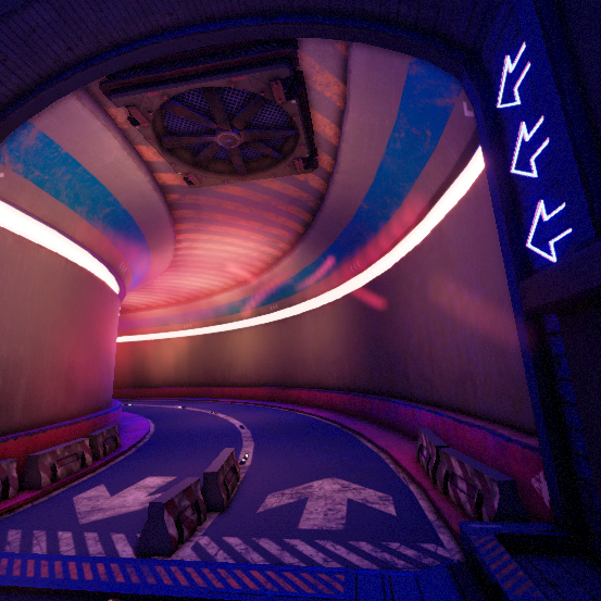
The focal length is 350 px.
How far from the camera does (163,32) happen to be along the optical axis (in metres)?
8.55

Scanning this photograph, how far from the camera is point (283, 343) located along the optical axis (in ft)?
108

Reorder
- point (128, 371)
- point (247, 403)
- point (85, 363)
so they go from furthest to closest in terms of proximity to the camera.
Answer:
point (128, 371)
point (247, 403)
point (85, 363)

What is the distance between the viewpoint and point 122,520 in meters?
7.73

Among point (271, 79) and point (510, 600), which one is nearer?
point (510, 600)

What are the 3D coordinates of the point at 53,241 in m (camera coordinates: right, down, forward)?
(-9.73, -2.34, 13.41)

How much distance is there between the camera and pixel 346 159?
13.5 meters

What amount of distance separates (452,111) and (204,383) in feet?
130

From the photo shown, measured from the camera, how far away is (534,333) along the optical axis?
19.7 feet

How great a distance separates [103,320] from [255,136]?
12.2 metres

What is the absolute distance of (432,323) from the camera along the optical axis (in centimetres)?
1337

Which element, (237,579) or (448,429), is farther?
(448,429)

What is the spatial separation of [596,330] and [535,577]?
340cm

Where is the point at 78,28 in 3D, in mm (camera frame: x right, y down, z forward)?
(-5434, -6661, 8071)

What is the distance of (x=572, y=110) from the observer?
4.45 meters

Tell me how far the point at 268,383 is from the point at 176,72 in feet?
95.2

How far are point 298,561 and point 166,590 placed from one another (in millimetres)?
2004

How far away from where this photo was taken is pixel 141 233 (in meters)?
18.2

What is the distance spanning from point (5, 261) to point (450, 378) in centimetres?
1502

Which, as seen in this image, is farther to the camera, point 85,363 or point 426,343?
point 85,363

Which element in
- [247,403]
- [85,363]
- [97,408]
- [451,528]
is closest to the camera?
[451,528]

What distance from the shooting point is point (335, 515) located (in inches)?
297

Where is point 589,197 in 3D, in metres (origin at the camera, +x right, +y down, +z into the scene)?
(3.51, -1.26, 4.23)
